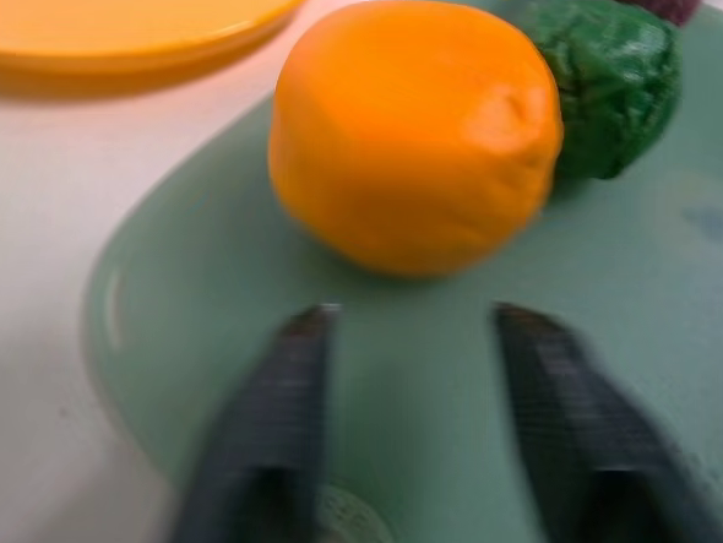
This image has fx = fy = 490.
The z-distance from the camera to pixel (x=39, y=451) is 113 mm.
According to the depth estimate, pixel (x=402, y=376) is 122 mm from the camera.
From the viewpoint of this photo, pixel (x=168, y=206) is 151 mm away.
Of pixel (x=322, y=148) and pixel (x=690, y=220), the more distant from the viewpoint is pixel (x=690, y=220).
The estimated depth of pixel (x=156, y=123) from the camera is 178 mm.
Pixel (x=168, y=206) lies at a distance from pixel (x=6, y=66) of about 92 mm.
